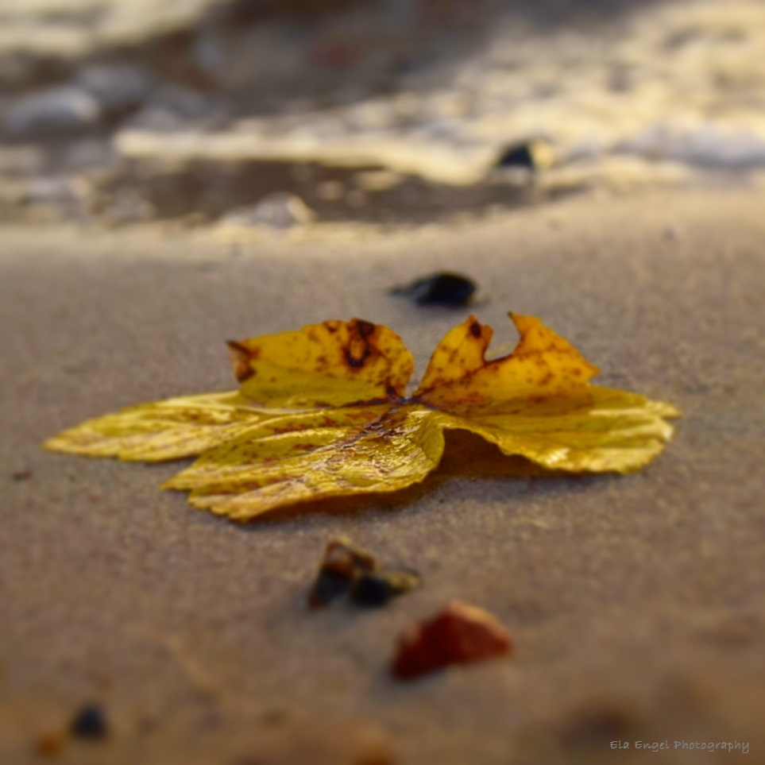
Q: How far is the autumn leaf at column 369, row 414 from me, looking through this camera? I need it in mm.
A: 220 millimeters.
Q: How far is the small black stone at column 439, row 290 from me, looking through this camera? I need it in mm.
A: 284 millimeters.
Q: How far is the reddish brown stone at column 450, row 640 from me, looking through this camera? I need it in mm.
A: 173 millimeters.
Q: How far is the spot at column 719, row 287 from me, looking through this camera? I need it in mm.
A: 289 millimeters.
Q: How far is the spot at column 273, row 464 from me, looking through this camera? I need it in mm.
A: 211 millimeters.
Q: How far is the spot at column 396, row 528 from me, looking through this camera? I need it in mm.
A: 204 millimeters.
